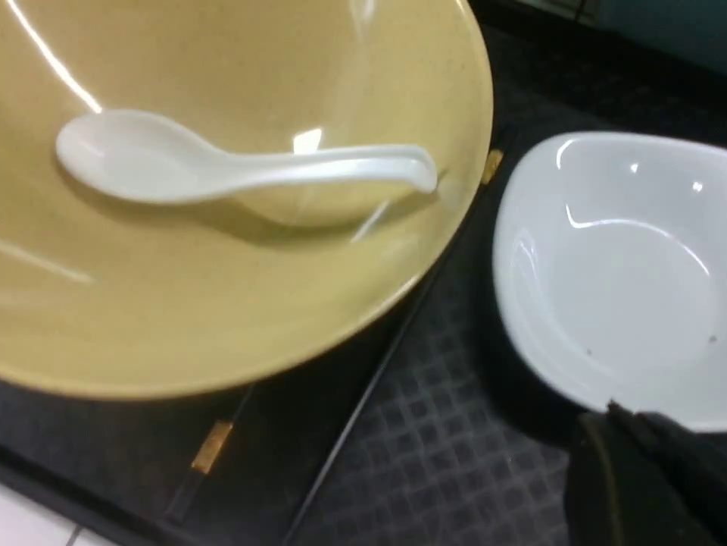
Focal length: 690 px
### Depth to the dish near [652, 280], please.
From the lens, the dish near [652, 280] is about 0.303 meters away.

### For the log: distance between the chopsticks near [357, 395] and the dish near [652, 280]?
The distance separating the chopsticks near [357, 395] and the dish near [652, 280] is roughly 0.140 meters.

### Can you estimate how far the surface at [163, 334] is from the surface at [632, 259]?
The straight-line distance between the surface at [632, 259] and the surface at [163, 334] is 0.204 meters.

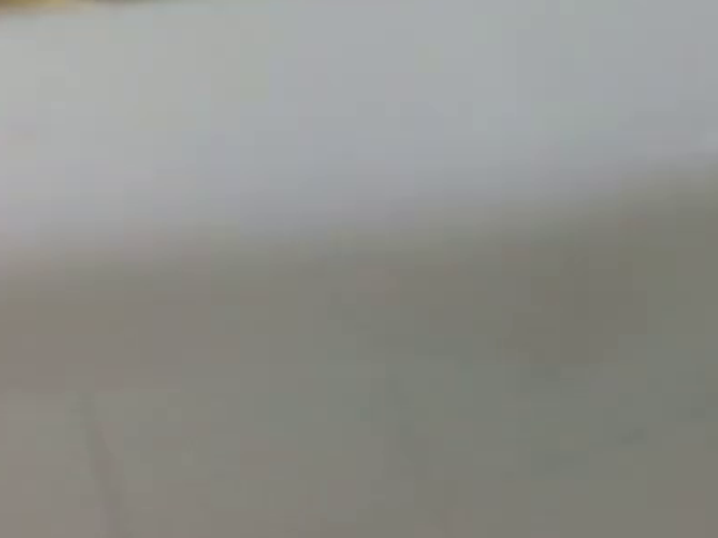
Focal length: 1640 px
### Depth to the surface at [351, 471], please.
From the lens, the surface at [351, 471] is about 0.158 meters away.

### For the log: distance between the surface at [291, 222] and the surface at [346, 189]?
The distance separating the surface at [291, 222] and the surface at [346, 189] is roughly 0.005 meters.

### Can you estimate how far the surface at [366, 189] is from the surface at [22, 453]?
The straight-line distance between the surface at [22, 453] and the surface at [366, 189] is 0.044 meters.

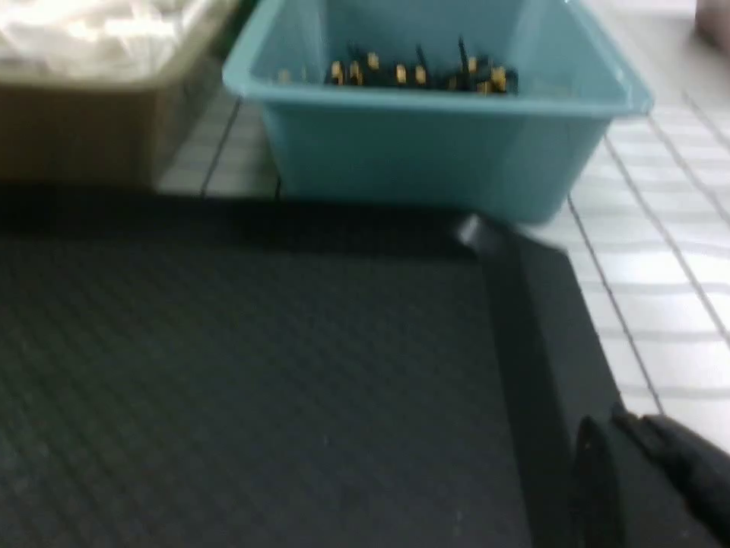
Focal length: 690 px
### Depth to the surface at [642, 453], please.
From the lens, the surface at [642, 453] is about 0.095 meters away.

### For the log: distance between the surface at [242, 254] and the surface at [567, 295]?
The distance separating the surface at [242, 254] and the surface at [567, 295] is roughly 0.181 meters.

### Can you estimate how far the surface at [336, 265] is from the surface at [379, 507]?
The straight-line distance between the surface at [379, 507] and the surface at [336, 265] is 0.161 meters.

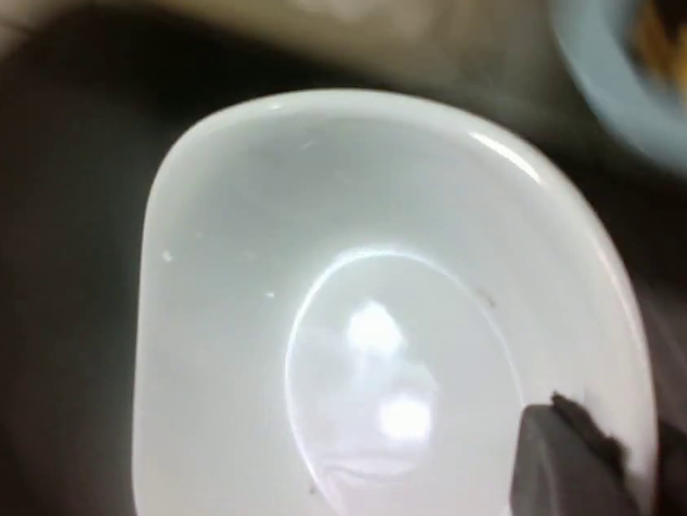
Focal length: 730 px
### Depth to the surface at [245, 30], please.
From the lens, the surface at [245, 30] is about 0.249 meters away.

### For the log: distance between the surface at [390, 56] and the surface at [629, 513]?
The distance separating the surface at [390, 56] and the surface at [629, 513] is roughly 0.182 meters.

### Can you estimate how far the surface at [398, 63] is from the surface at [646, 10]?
The straight-line distance between the surface at [646, 10] and the surface at [398, 63] is 0.077 meters.

